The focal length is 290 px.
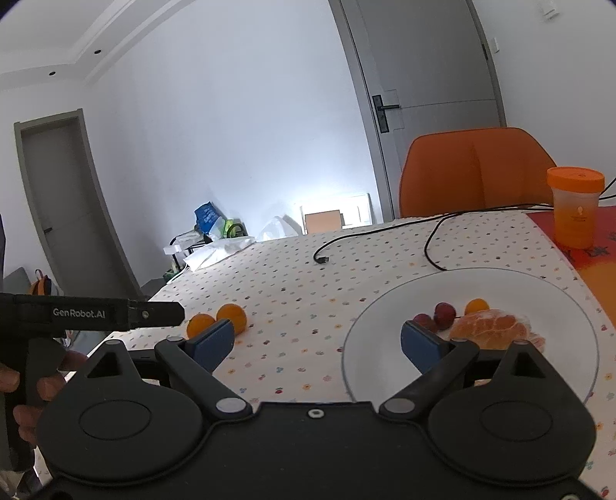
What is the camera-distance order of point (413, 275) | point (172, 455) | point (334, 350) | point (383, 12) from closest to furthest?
point (172, 455)
point (334, 350)
point (413, 275)
point (383, 12)

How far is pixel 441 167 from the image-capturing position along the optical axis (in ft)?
2.225

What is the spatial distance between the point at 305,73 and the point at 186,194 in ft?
4.222

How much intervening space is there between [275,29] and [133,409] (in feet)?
6.661

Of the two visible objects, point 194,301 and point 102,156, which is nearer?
point 194,301

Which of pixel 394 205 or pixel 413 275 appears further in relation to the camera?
pixel 394 205

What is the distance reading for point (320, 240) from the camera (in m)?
0.574

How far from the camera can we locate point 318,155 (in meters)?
1.736

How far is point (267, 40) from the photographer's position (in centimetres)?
146.1

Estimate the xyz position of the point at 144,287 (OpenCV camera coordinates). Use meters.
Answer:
(-1.759, 0.341, 2.548)

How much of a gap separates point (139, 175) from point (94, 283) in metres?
1.073

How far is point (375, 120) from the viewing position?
5.089 feet

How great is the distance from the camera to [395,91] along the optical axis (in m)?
1.444

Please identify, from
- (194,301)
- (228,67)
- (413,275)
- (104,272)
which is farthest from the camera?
(104,272)

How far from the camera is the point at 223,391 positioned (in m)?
0.061

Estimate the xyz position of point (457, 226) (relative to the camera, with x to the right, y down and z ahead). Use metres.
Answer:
(0.252, -0.049, 0.468)

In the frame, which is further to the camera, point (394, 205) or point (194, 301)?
point (394, 205)

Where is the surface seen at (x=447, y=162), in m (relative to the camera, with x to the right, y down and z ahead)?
(0.346, -0.244, 0.677)

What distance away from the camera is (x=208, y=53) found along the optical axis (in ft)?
5.120

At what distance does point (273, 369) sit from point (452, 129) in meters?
1.678

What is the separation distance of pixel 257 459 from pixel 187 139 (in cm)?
226.0

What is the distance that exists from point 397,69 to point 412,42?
218 mm

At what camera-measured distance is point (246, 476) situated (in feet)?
0.121
